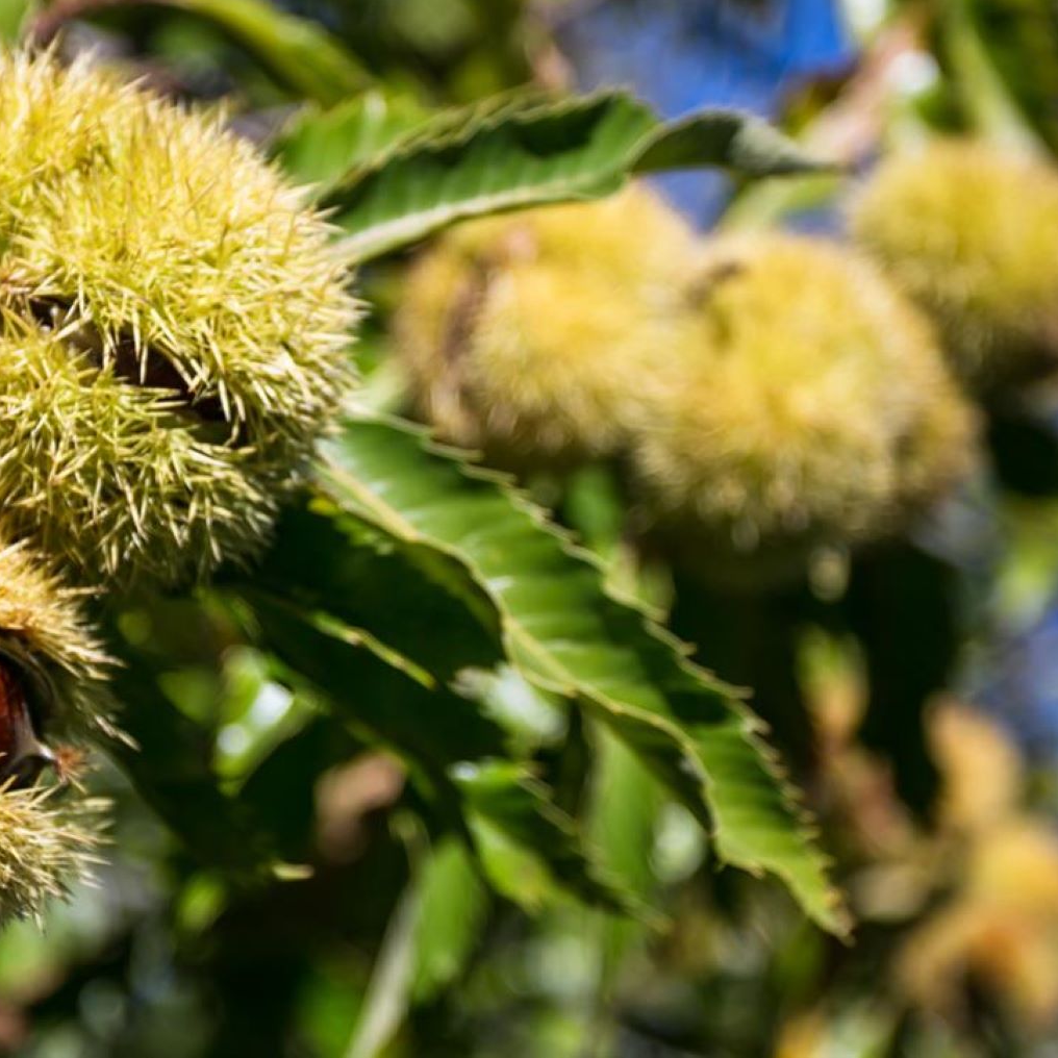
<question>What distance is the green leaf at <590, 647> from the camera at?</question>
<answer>314 millimeters</answer>
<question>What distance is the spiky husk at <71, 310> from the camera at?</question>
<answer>270 millimeters</answer>
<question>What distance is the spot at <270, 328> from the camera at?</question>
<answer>275 millimeters</answer>
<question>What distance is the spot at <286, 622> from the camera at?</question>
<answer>321 millimeters</answer>
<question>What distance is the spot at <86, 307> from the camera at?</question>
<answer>270 millimeters</answer>
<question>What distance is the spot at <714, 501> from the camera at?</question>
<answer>419 millimeters</answer>
